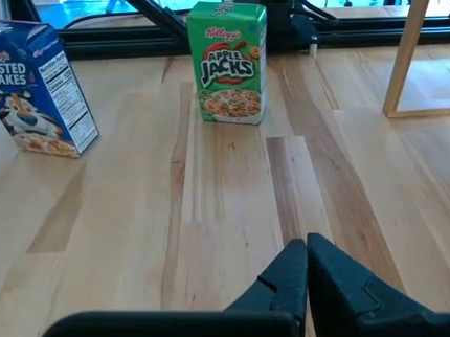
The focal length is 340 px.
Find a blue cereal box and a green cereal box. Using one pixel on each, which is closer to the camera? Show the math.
Blue cereal box: at (9, 50), depth ≈ 28.2 cm
Green cereal box: at (225, 24), depth ≈ 32.7 cm
Comparison: 28.2 < 32.7
Closer to the camera: blue cereal box
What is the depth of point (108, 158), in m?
0.36
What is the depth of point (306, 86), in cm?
47.2
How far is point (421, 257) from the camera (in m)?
0.28
